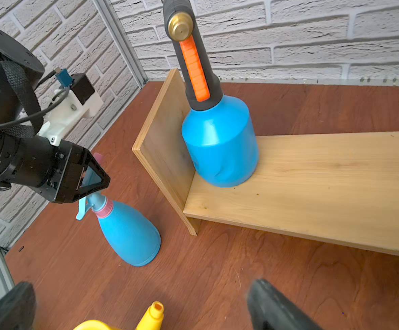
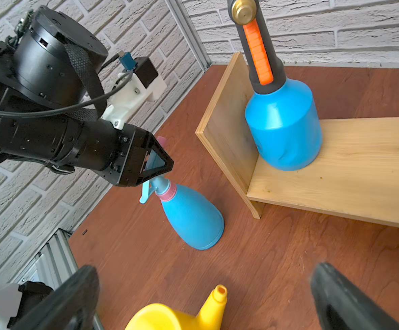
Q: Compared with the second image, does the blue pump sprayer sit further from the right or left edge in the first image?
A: right
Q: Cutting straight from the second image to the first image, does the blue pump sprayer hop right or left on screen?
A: left
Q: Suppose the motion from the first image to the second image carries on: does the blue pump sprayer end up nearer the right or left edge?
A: right
